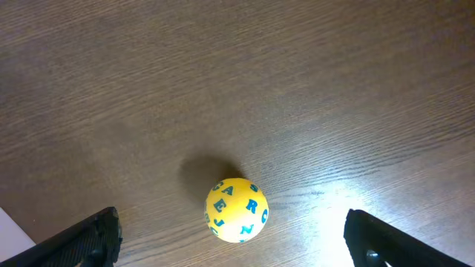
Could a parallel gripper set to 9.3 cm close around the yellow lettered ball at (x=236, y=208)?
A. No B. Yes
B. Yes
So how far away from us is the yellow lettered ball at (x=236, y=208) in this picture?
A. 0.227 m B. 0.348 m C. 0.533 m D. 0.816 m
A. 0.227 m
